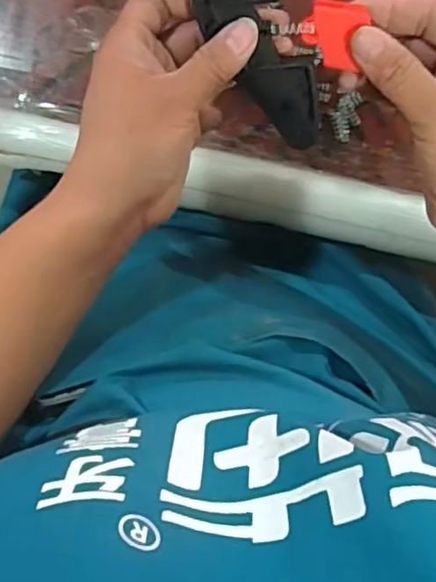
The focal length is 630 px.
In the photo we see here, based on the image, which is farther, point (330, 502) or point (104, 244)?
point (104, 244)

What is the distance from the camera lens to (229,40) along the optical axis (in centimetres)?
30.5

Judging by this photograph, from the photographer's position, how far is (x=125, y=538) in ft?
0.609

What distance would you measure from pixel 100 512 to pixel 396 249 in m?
0.320

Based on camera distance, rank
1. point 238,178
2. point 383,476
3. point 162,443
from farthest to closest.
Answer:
point 238,178 → point 162,443 → point 383,476

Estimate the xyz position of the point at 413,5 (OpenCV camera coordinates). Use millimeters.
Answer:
(96, -140, 308)

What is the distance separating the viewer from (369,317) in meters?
0.480

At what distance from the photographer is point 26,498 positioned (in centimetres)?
20.2

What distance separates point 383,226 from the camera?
448 mm

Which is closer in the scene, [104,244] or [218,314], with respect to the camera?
[104,244]

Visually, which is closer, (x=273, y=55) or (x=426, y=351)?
(x=273, y=55)

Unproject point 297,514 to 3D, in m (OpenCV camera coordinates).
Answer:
(0.025, 0.071, 0.202)

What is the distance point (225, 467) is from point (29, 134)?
317 millimetres

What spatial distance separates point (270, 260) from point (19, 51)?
238 mm

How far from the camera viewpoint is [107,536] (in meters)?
0.185

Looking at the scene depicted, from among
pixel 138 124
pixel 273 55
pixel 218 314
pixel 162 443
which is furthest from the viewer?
pixel 218 314

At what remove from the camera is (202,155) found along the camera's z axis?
441mm

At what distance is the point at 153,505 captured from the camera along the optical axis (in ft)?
0.667

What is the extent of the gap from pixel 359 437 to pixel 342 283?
26.7cm

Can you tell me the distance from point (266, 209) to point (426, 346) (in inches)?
6.12

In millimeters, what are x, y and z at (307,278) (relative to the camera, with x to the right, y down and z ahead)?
(69, -10, 488)

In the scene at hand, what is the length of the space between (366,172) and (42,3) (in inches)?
10.29

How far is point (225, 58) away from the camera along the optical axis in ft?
1.001
